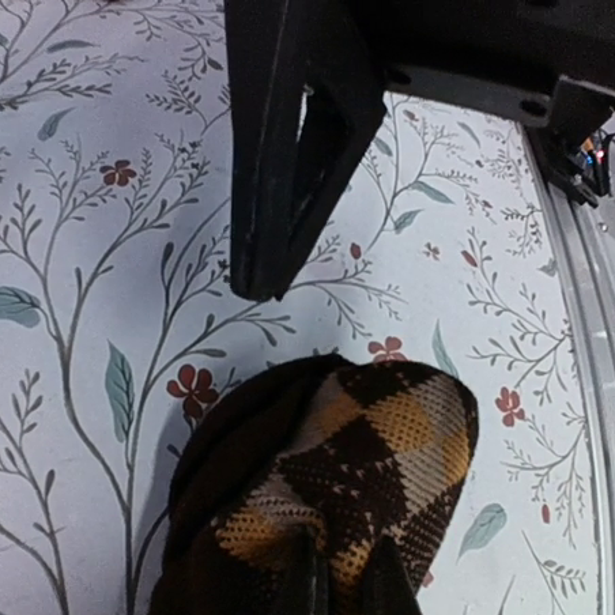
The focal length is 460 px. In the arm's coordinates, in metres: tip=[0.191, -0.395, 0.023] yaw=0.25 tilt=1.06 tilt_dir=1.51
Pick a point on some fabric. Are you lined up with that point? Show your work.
Fabric: at (350, 455)
Going straight down, the gripper lands at: (291, 557)
Gap right in the image ≈ -0.004 m
Gap up in the image ≈ 0.021 m
Image right, in the arm's axes = (cos(yaw), sin(yaw)) = (cos(0.25), sin(0.25)) = (0.969, 0.247)
Image up, in the arm's axes = (-sin(yaw), cos(yaw)) = (-0.247, 0.969)
Move = gap right × image right + gap up × image up = -0.004 × (0.969, 0.247) + 0.021 × (-0.247, 0.969) = (-0.009, 0.019) m
Target = tip + move = (0.191, -0.395) + (-0.009, 0.019) = (0.182, -0.376) m
Distance to move = √((-0.009)² + 0.019²) = 0.021 m
Lined up (within 0.02 m)? 0.021 ≥ 0.02, so no
